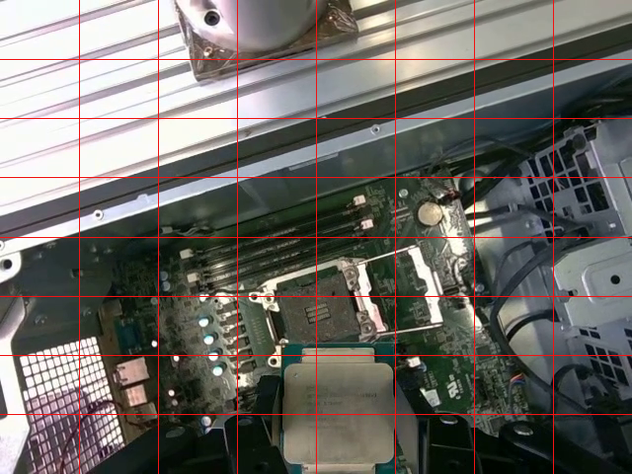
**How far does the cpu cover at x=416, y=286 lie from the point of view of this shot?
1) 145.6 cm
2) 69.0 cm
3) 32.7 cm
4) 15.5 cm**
3

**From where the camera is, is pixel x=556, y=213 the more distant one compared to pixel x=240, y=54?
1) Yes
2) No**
2

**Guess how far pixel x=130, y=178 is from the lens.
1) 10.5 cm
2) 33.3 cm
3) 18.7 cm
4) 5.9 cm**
3

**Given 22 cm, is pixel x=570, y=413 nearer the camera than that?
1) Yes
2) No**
2

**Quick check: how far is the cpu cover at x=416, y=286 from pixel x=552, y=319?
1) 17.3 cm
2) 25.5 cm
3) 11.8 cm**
3

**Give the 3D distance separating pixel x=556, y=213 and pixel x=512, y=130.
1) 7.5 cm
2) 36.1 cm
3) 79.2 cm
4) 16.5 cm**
1

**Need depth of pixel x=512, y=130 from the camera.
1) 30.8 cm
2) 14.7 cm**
1

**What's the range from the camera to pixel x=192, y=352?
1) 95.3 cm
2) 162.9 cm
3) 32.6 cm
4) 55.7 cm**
3

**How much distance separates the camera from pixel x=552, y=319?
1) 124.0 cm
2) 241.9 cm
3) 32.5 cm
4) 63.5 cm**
3

